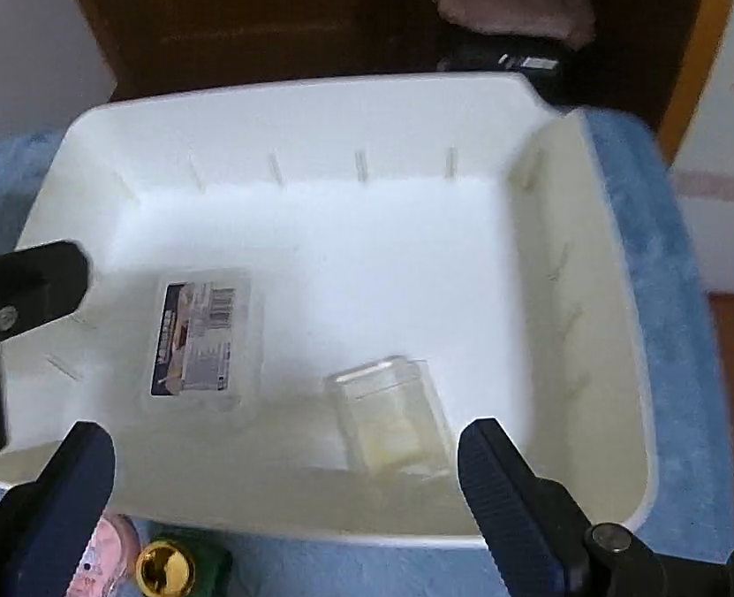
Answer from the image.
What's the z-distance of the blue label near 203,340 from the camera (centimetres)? Estimated at 28 cm.
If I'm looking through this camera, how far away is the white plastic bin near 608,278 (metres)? 0.23 m, roughly.
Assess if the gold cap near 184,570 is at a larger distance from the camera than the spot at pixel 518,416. no
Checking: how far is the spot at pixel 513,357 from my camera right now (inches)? Approximately 12 in.
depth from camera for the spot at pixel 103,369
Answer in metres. The spot at pixel 103,369 sits about 0.31 m away.
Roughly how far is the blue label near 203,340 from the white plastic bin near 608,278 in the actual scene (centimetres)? ~20 cm
